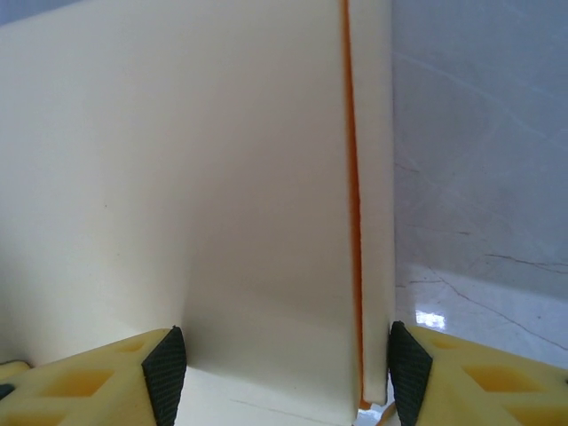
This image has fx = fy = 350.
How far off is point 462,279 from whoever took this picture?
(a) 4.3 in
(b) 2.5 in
a
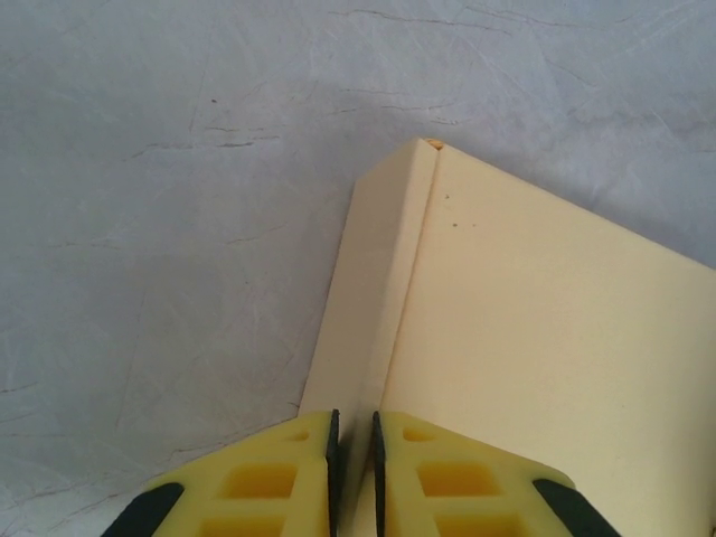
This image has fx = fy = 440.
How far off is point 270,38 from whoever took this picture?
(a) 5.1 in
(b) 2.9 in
a
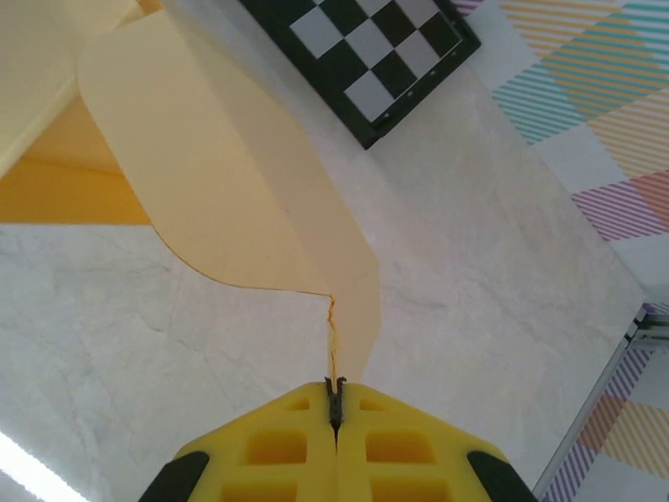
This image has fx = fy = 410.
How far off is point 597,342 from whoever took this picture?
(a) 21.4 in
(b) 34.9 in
a
